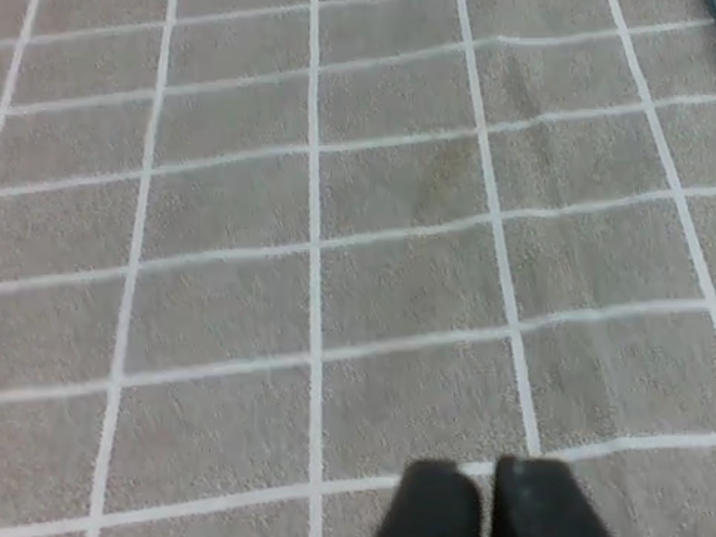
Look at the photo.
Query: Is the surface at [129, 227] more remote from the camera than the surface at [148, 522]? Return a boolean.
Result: True
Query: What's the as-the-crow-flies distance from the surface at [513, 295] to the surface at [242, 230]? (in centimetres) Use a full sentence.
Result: Measured point to point, the surface at [513, 295] and the surface at [242, 230] are 7.9 centimeters apart.
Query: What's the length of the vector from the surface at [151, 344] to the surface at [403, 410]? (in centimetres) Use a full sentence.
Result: The surface at [151, 344] and the surface at [403, 410] sit about 6.9 centimeters from each other.
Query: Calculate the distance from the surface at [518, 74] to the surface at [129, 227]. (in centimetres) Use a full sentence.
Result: The Euclidean distance from the surface at [518, 74] to the surface at [129, 227] measures 12.1 centimeters.
